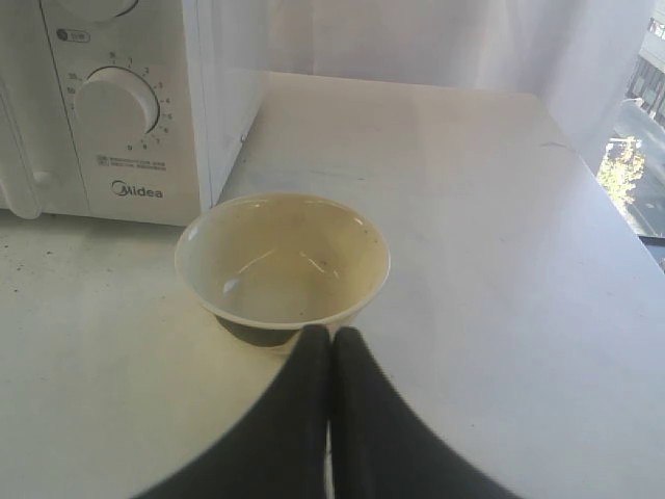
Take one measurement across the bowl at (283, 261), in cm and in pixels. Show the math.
Real size ~ 12.2 cm
Edges: (190, 286), (384, 242)
Size in pixels = sqrt((384 - 190)**2 + (286 - 242)**2) = 199 px
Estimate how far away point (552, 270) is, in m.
0.402
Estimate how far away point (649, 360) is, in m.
0.335
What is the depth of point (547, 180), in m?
0.513
